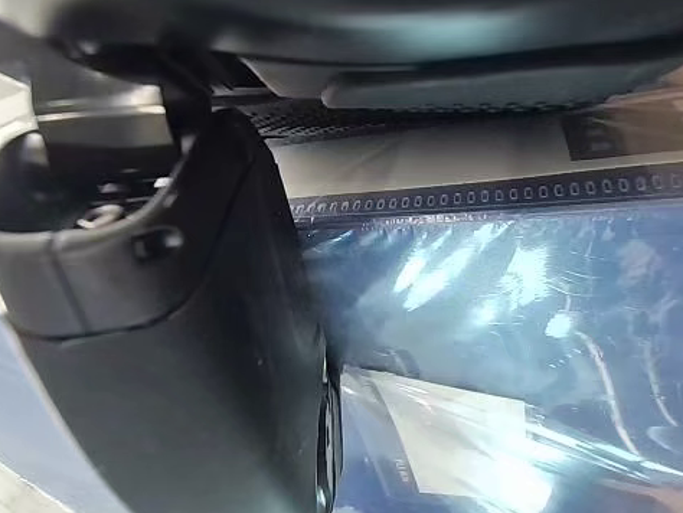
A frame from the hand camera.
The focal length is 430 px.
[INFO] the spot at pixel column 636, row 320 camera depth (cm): 8
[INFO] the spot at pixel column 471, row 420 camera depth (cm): 12
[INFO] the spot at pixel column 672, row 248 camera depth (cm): 7
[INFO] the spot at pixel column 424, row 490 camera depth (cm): 15
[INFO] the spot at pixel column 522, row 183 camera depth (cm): 8
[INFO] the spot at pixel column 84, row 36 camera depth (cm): 4
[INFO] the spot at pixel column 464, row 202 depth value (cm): 8
